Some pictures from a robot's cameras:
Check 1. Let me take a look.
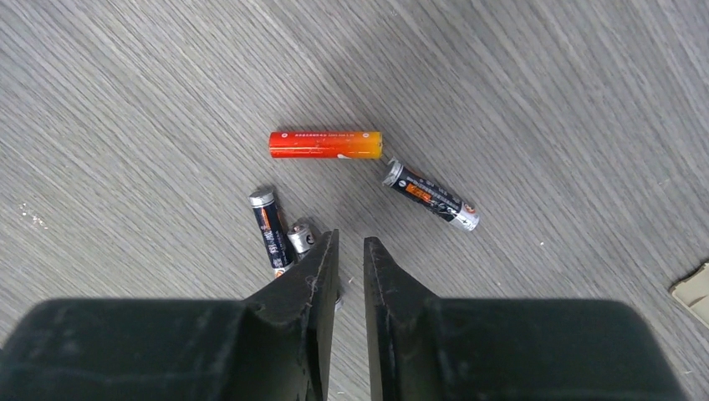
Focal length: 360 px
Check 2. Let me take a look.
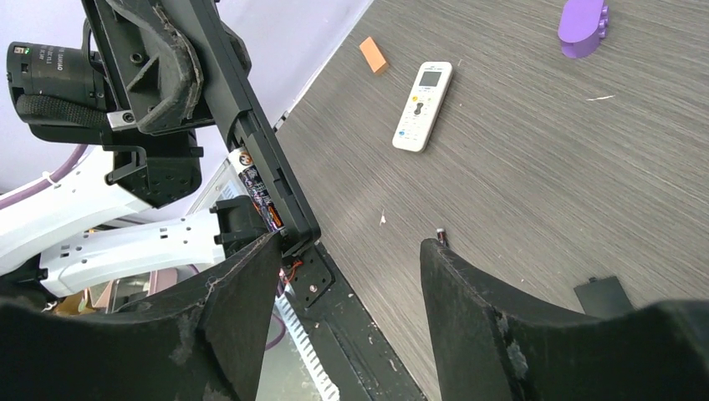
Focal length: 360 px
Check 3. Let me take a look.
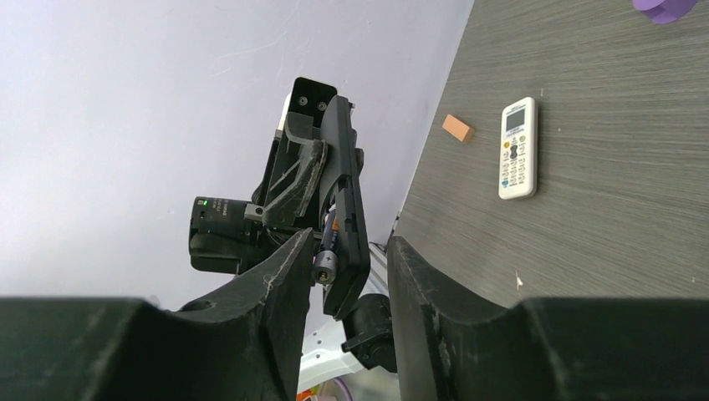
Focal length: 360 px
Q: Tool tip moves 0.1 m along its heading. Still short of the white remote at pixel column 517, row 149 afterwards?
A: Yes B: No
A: A
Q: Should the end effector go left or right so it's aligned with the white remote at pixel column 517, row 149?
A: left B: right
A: B
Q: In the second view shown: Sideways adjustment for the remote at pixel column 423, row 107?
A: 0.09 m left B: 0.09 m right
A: B
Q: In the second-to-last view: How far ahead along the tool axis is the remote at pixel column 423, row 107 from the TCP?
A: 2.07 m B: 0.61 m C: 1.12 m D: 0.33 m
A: D
